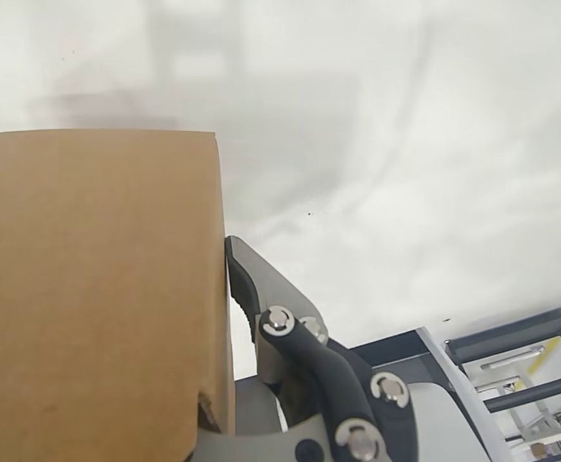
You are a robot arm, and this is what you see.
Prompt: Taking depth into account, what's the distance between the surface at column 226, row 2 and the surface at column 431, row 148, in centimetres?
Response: ~12.1 cm

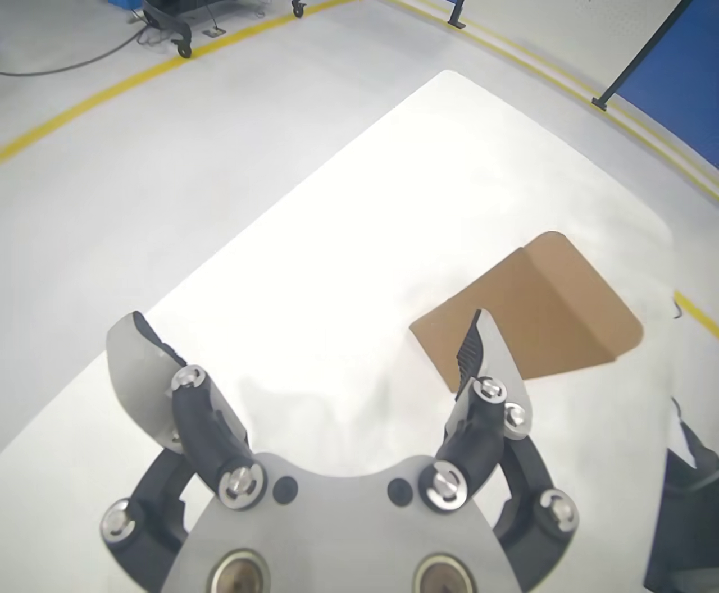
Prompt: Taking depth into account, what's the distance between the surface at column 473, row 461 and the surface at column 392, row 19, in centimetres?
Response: ~307.0 cm

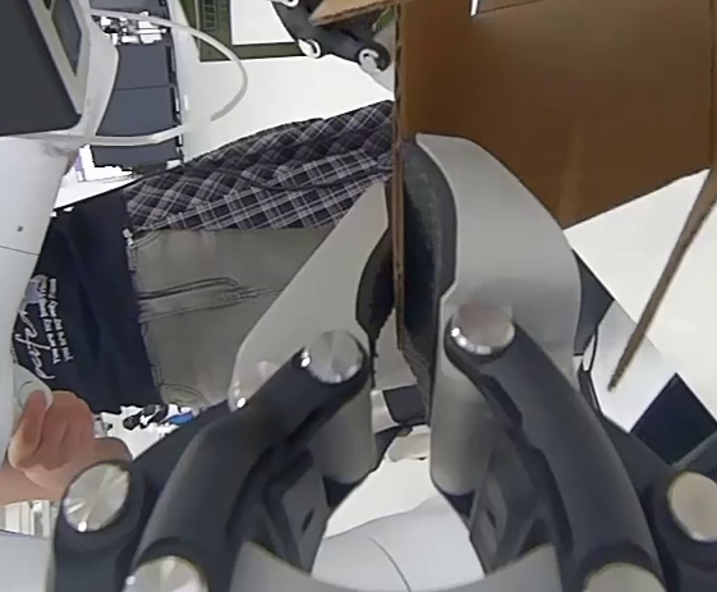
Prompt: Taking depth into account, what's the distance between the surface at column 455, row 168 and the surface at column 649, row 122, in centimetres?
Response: ~9.5 cm

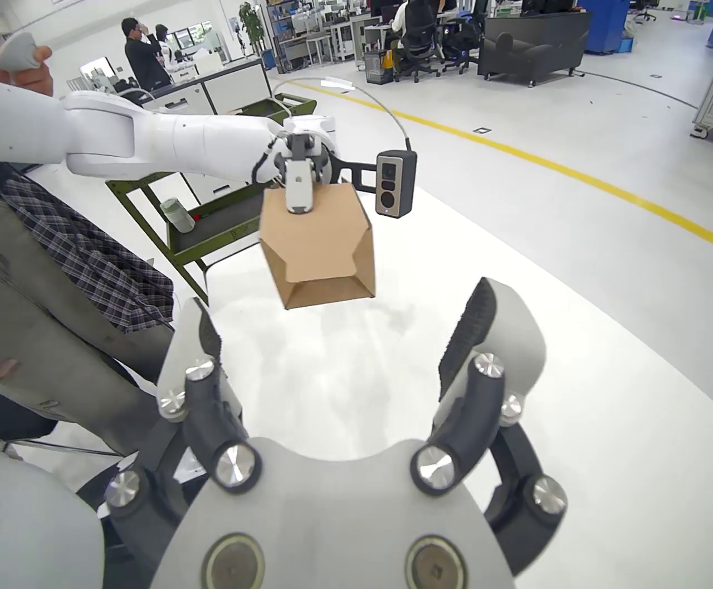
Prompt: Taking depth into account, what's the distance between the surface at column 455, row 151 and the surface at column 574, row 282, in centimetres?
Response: ~144.4 cm

